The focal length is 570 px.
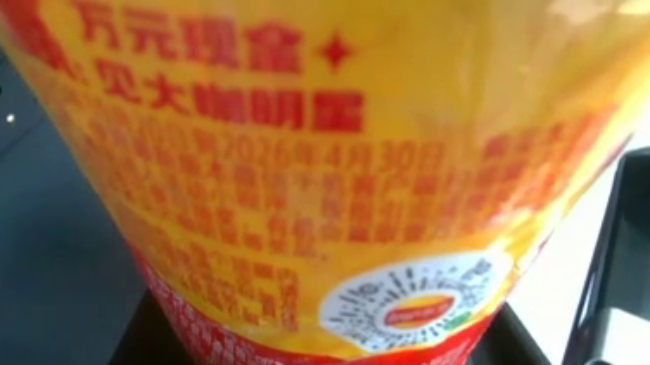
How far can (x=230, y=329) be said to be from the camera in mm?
59

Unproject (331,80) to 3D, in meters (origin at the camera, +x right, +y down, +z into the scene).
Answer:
(0.000, -0.006, 0.035)

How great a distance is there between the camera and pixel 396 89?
0.036 metres

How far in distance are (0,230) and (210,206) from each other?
1.064ft

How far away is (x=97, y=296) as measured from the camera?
30.3 centimetres

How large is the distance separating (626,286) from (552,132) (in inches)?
18.97

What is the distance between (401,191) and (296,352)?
0.026 m

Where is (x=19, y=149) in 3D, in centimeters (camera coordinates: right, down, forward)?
(-19.4, -2.2, 34.4)

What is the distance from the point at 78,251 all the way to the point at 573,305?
39.0 cm

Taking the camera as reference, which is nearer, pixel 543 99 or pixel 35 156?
pixel 543 99

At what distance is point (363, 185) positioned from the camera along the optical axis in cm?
4.1

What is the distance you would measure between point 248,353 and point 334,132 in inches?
1.33

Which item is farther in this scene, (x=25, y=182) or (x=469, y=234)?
(x=25, y=182)

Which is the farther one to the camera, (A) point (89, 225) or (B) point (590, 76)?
(A) point (89, 225)

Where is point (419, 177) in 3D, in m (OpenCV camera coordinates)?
(0.007, 0.000, 0.041)

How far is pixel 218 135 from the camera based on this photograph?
3.9cm

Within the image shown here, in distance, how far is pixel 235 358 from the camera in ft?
0.208

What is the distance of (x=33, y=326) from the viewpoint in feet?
0.940

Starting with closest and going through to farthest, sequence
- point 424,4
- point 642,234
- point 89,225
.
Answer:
point 424,4, point 89,225, point 642,234

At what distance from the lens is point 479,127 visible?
0.128ft

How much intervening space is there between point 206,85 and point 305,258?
0.017 metres

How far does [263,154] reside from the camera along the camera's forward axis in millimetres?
40

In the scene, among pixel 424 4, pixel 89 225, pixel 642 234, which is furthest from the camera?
pixel 642 234
